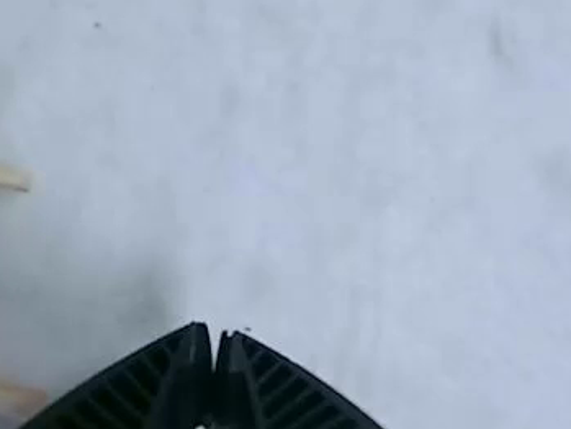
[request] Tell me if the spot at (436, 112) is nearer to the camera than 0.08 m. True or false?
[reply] False
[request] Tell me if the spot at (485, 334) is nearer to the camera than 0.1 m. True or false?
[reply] False
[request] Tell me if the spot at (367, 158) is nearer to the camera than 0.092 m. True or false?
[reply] False
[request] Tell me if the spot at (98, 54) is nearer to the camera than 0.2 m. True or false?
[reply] True
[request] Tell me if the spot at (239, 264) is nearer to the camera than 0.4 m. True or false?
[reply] True
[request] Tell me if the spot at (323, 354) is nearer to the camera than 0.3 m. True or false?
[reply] True
